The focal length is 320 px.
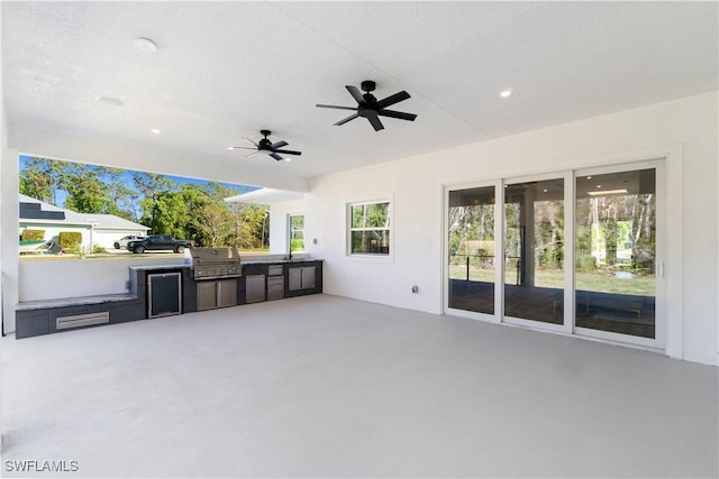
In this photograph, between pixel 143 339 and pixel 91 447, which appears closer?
pixel 91 447

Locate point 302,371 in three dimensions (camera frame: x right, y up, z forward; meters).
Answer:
(-0.55, -1.28, 3.04)

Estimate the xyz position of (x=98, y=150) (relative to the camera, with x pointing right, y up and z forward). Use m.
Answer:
(-4.13, 1.40, 4.99)

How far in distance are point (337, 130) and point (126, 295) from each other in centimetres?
438

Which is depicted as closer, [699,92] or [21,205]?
[699,92]

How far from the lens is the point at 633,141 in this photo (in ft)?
12.2

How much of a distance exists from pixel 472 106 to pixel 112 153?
550cm

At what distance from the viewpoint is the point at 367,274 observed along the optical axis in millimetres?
6715

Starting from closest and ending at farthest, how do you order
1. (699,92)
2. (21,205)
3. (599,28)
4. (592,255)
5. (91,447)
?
(91,447), (599,28), (699,92), (592,255), (21,205)

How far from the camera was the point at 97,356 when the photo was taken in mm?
3436

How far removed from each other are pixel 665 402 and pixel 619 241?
211cm

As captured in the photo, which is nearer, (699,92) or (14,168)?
(699,92)

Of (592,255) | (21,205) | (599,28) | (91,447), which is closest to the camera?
(91,447)

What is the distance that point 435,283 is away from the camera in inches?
218

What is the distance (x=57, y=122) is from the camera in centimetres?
425

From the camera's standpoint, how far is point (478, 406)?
2.44m

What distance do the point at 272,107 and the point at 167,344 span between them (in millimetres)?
3134

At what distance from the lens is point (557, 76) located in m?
3.00

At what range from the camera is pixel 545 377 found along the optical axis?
2959 mm

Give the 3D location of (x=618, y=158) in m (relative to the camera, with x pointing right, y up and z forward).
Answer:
(3.14, 0.98, 3.83)

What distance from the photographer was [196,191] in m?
9.49

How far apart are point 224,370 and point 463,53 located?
3.61 metres

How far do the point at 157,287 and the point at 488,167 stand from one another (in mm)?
5738
